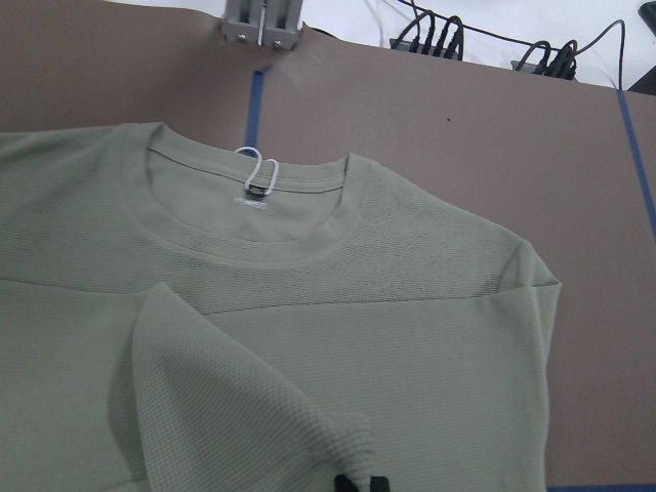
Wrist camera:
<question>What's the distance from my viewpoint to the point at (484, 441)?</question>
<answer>about 34.6 cm</answer>
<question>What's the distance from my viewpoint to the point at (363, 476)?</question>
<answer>about 16.9 cm</answer>
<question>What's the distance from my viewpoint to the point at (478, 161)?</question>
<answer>about 45.1 cm</answer>
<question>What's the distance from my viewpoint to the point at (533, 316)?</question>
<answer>about 39.5 cm</answer>
